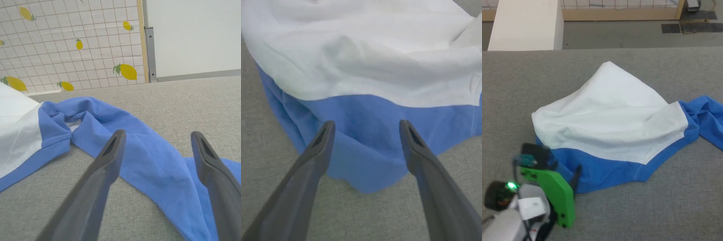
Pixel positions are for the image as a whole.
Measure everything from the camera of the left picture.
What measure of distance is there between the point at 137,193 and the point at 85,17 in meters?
0.78

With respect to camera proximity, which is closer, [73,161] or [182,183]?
[182,183]

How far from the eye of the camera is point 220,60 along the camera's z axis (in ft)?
3.00

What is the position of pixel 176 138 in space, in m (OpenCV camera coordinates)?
(0.076, 0.025, 0.214)

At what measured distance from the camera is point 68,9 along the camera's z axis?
72.2 cm

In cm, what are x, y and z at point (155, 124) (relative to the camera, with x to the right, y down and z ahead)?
(5.3, 0.7, 24.5)

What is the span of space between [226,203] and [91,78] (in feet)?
2.96

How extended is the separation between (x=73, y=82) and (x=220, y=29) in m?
0.86

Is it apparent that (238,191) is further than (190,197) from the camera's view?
No

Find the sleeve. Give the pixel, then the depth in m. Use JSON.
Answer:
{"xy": [152, 167], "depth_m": 0.176}

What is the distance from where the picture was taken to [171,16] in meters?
0.82

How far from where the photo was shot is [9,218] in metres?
0.17

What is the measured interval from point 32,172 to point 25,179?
0.037 ft

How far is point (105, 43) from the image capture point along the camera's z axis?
2.576ft

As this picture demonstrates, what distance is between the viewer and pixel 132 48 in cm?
78.4

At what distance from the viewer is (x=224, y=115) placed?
0.786 feet

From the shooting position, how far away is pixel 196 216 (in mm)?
132

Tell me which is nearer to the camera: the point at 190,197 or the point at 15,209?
the point at 190,197
